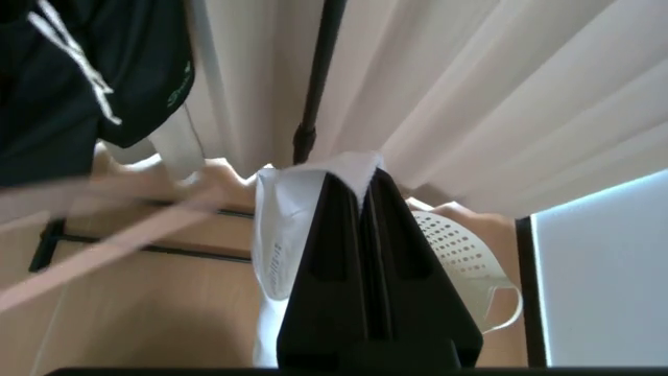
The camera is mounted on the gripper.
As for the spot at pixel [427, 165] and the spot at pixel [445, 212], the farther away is the spot at pixel [445, 212].
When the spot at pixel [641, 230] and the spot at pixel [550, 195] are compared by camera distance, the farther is the spot at pixel [550, 195].
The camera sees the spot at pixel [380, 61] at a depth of 0.76 meters.
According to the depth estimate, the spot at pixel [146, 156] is 1.22 meters from the camera.
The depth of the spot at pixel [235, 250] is 1.27 meters.
